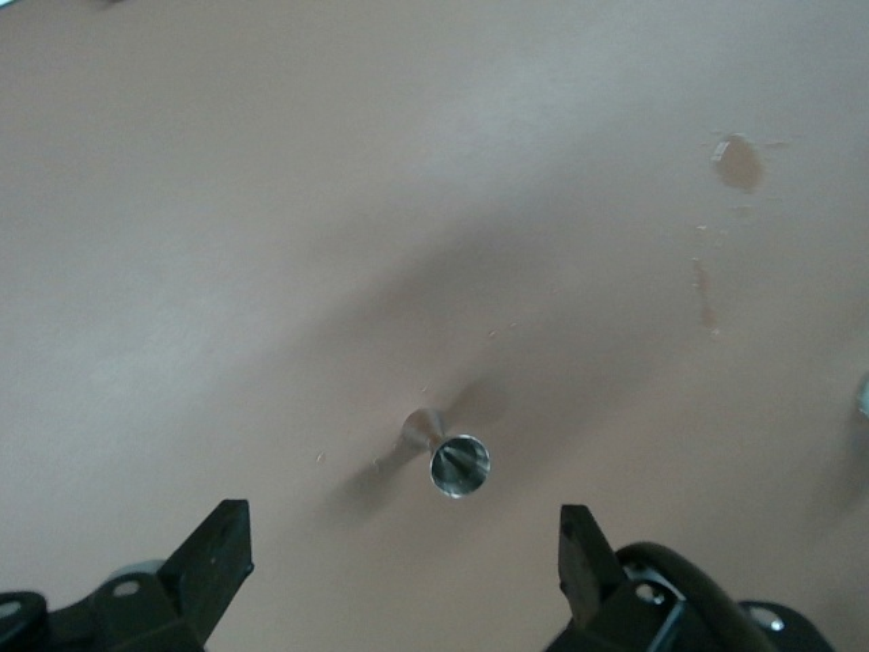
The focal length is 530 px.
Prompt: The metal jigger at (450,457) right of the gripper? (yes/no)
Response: yes

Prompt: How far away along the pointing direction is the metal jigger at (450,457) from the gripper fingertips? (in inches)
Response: 9.4 inches

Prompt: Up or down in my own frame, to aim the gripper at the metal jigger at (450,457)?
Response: down

